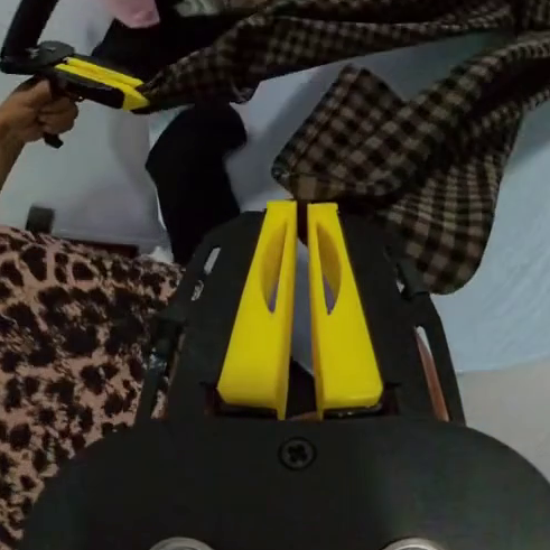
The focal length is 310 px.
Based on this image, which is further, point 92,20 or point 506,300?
point 92,20

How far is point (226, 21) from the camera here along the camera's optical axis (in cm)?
58.5

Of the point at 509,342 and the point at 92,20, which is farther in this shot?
the point at 92,20

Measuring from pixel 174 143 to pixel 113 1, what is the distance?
388mm

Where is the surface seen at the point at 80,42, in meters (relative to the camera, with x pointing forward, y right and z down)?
(0.672, -0.627, -0.670)

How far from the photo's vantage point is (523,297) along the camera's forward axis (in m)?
0.34

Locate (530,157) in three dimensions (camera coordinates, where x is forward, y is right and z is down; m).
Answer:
(0.313, 0.349, -0.146)

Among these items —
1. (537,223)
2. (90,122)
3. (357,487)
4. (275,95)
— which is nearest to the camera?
(357,487)

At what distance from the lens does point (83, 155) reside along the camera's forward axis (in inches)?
38.64

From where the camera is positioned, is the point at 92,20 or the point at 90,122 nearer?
the point at 92,20

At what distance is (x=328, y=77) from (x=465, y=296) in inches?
17.27

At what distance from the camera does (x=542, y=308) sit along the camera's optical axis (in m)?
0.32

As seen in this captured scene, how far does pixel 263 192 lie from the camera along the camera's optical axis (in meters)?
0.58

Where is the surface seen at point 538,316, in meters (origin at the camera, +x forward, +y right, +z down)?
(0.323, 0.342, 0.071)

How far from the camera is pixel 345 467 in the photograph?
5.0 cm

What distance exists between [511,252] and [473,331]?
119mm

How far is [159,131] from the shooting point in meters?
0.80

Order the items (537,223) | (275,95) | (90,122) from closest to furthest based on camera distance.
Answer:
(537,223) → (275,95) → (90,122)

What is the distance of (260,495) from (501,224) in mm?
441

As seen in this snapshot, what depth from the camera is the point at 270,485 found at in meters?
0.05

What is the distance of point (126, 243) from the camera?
1.34 metres

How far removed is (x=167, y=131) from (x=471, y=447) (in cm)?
87.6

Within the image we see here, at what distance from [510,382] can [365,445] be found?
0.44 meters
